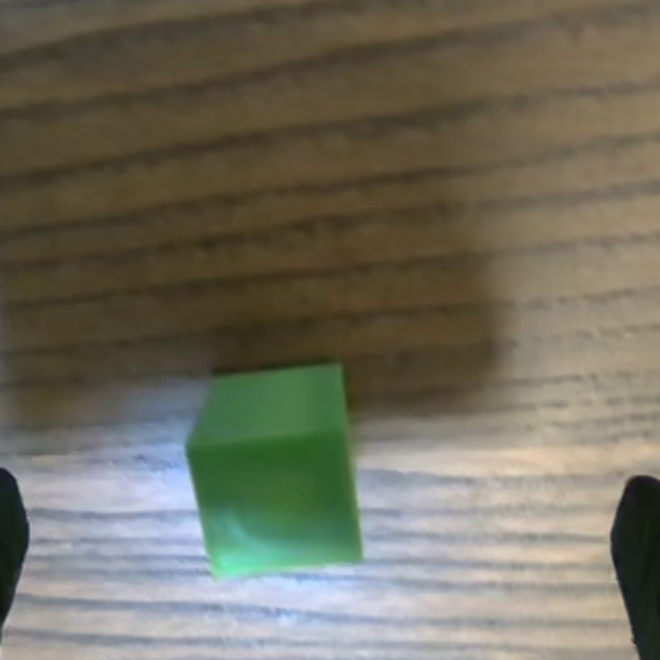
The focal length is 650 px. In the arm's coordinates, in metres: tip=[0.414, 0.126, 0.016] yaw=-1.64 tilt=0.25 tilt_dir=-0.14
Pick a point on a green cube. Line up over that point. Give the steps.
Green cube: at (275, 470)
Going straight down, the gripper lands at: (316, 490)
Offset right in the picture ≈ -0.006 m
Offset up in the picture ≈ 0.004 m
Picture right, in the arm's axes = (cos(yaw), sin(yaw)) = (cos(-1.64), sin(-1.64)) = (-0.069, -0.998)
Picture up, in the arm's axes = (-sin(yaw), cos(yaw)) = (0.998, -0.069)
Move = offset right × picture right + offset up × picture up = -0.006 × (-0.069, -0.998) + 0.004 × (0.998, -0.069) = (0.004, 0.006) m
New position = tip + move = (0.414, 0.126) + (0.004, 0.006) = (0.418, 0.132) m
Length of the move = √(0.004² + 0.006²) = 0.007 m
Lined up before moving (within 0.02 m)? 0.007 < 0.02, so yes
